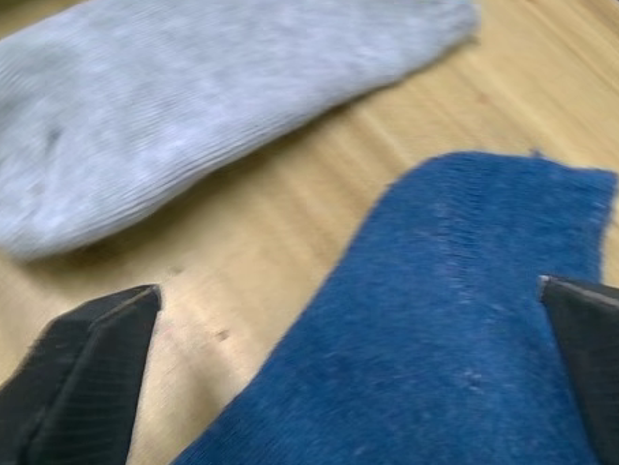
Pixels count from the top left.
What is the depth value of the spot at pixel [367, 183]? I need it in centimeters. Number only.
16
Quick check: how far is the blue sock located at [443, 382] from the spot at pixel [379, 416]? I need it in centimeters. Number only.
2
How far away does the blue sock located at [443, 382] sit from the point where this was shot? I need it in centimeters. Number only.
13
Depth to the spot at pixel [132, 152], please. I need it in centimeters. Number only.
14
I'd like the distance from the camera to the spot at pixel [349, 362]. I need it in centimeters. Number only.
13
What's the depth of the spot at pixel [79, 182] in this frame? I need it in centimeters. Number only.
14
